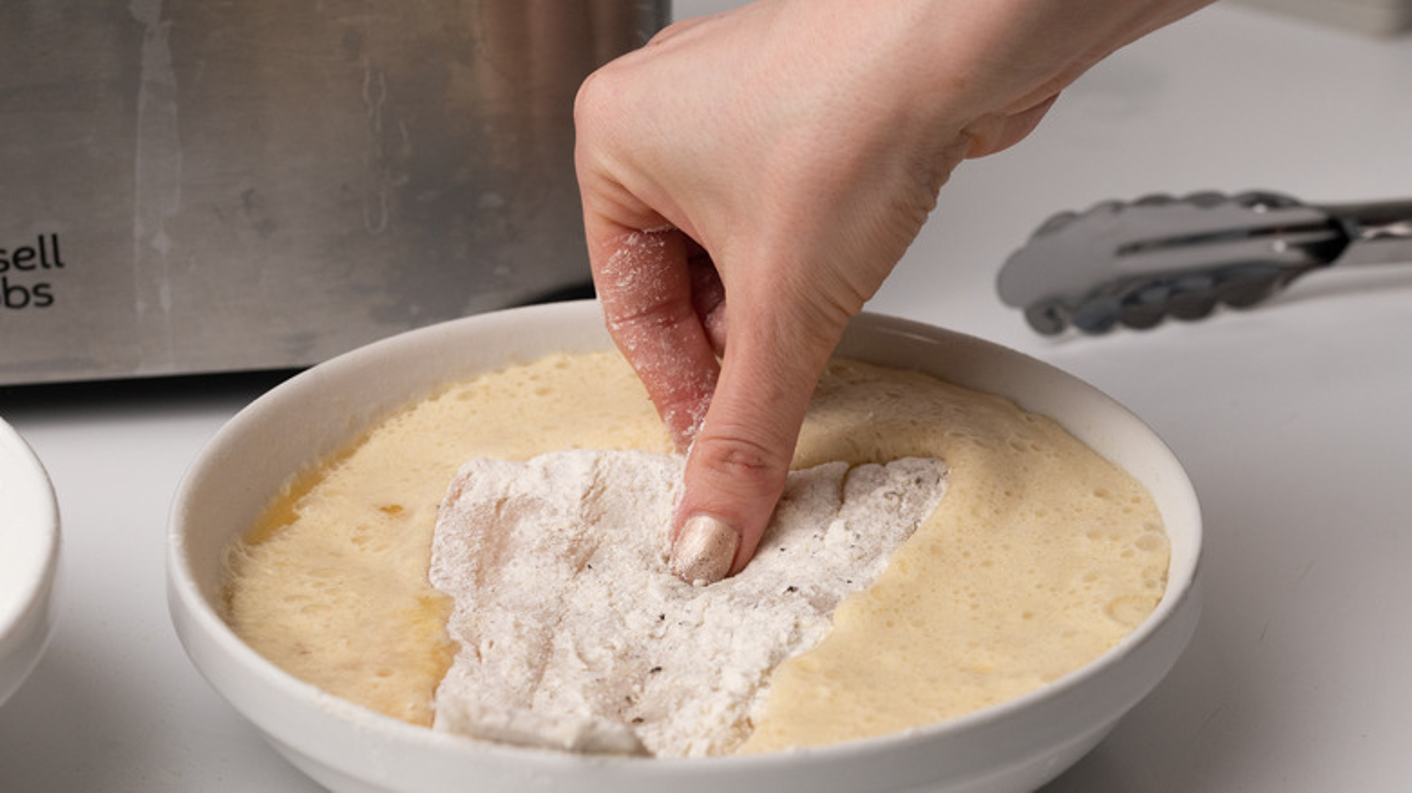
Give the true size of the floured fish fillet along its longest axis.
~0.114m
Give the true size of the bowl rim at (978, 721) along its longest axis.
~0.211m
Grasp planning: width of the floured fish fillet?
~0.070m
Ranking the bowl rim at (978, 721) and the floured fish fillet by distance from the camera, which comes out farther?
the floured fish fillet
